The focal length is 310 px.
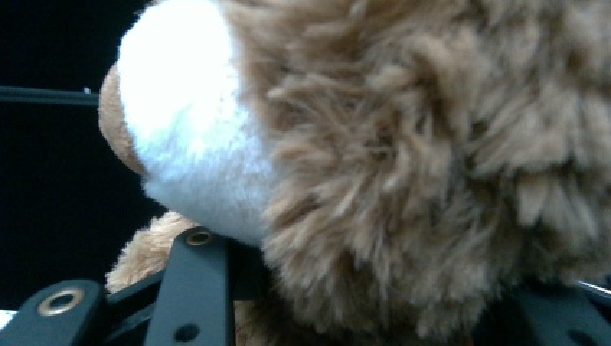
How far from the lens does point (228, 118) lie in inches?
2.32

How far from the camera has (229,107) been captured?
0.193ft

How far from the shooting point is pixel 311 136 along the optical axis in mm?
57

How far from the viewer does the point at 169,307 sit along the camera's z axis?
60mm

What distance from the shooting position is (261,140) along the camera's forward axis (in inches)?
2.31

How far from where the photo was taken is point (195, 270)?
0.225 ft

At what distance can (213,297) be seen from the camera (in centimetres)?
6.2

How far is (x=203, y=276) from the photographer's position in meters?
0.067

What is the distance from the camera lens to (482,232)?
54mm
